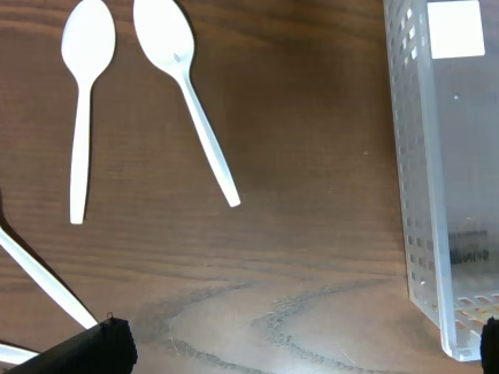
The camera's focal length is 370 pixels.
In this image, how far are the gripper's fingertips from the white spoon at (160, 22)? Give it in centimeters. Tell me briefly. 27.4 cm away.
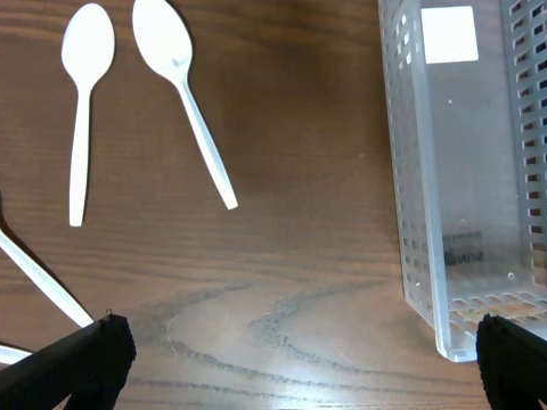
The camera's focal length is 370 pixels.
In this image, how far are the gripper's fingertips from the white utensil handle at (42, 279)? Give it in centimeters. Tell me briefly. 26.5 cm away.
